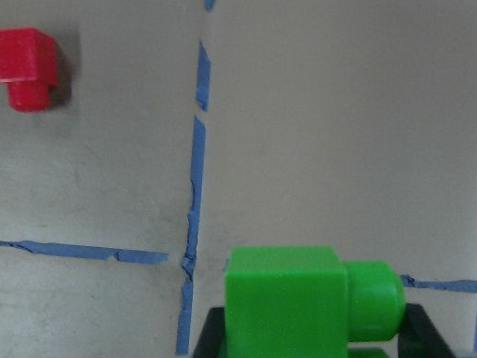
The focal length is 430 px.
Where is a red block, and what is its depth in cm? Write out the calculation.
Position in the image: (24, 52)
Edge pixels: (22, 28), (28, 111)
Size in the image = sqrt((28 - 22)**2 + (111 - 28)**2) = 83 px
Physical size ~ 5.8 cm
Depth = focal length * physical size / size in the image = 430 * 5.8 / 83 = 30.0 cm
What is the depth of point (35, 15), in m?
0.336
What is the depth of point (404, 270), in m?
0.348
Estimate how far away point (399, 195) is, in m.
0.346
